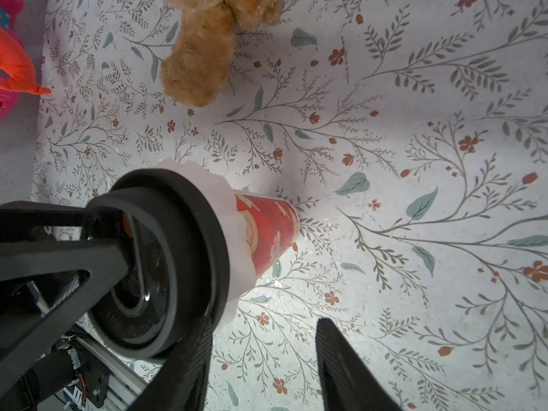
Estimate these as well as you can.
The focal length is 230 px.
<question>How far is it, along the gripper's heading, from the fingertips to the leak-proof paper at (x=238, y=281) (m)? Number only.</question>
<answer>0.02</answer>
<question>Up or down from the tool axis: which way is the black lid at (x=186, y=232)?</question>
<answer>up</answer>
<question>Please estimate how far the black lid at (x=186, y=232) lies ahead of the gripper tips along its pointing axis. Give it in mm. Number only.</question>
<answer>20</answer>
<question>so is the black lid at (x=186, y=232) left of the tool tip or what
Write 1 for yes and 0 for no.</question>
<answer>1</answer>
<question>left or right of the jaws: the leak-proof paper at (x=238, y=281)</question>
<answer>left</answer>
